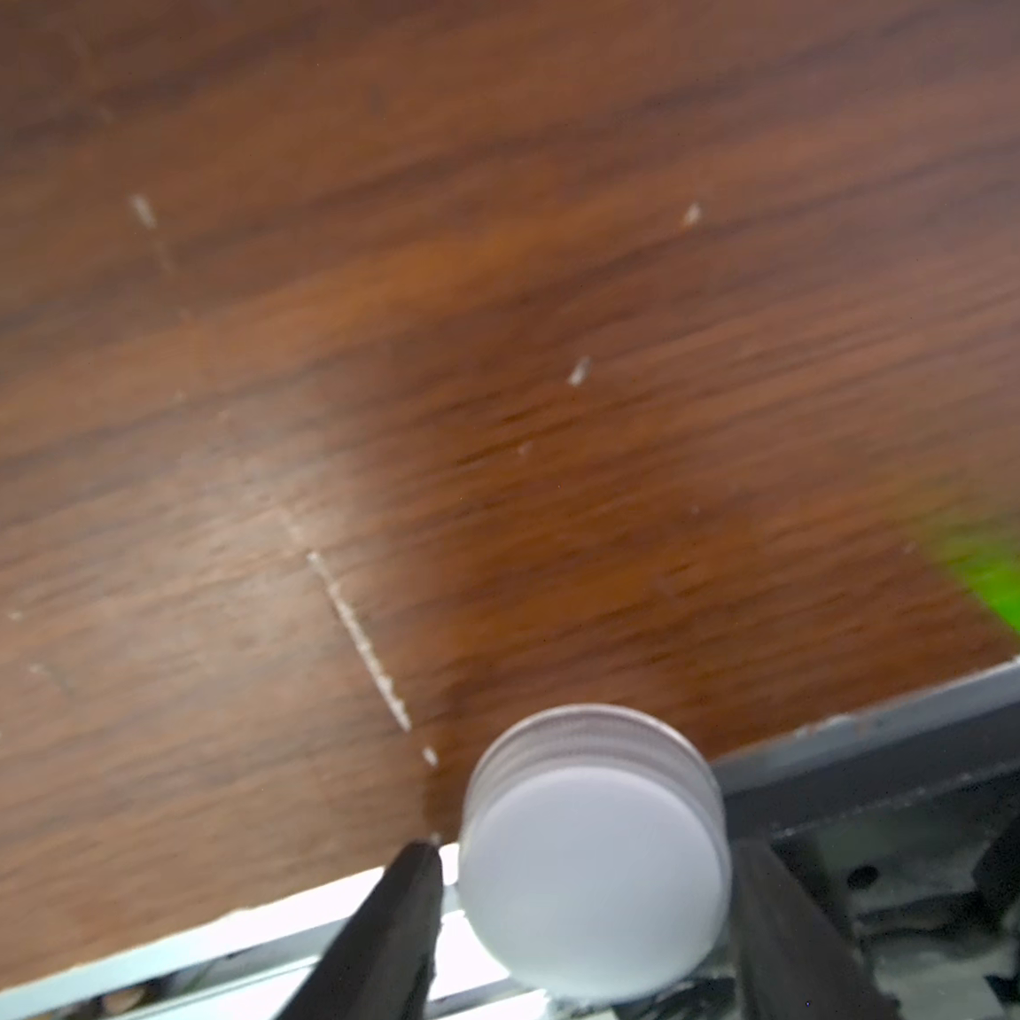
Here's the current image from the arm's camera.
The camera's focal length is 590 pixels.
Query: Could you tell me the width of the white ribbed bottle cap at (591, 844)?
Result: 3.7 centimetres
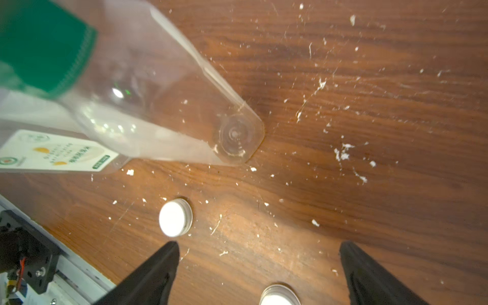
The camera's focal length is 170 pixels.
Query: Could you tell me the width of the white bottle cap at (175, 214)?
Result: 4.1 centimetres
